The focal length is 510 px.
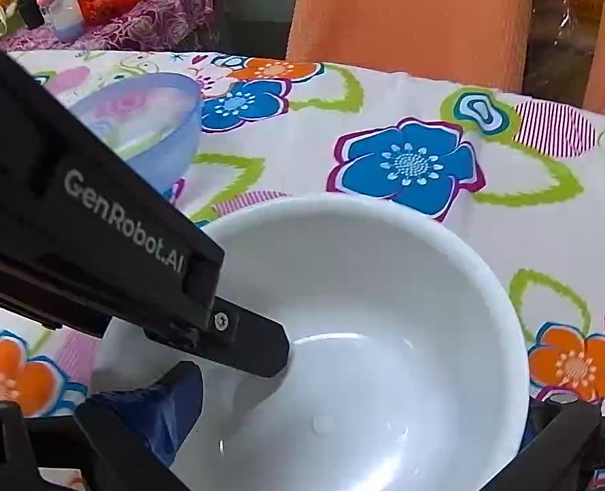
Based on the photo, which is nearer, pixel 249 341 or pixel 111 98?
pixel 249 341

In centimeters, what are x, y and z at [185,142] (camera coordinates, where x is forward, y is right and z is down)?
(25.3, -6.0, -5.3)

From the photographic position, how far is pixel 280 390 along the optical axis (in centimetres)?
14.7

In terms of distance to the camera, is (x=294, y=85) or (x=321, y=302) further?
(x=294, y=85)

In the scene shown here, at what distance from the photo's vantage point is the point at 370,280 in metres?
0.14

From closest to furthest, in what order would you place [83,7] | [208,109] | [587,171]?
[587,171]
[208,109]
[83,7]

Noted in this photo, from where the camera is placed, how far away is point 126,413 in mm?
97

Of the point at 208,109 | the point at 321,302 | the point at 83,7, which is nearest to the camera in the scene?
the point at 321,302

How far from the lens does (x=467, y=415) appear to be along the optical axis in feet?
0.38

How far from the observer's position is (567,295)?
194 mm

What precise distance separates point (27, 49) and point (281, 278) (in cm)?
154.3

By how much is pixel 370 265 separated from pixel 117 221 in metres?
0.08

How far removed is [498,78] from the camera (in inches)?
24.53

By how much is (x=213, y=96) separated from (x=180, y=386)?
0.27m

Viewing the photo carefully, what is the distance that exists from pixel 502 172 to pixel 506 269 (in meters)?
0.07

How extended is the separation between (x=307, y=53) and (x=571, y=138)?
601 mm

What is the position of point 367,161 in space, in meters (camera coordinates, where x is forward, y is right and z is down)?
(0.271, 0.035, -0.045)

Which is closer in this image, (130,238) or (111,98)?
(130,238)

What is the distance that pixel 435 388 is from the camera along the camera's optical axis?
131 millimetres

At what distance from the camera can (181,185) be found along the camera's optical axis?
282 mm

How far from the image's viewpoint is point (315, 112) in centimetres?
31.4

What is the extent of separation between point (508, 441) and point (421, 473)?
0.112 ft

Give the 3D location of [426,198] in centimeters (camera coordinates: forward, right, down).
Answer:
(24.6, 6.1, -2.3)
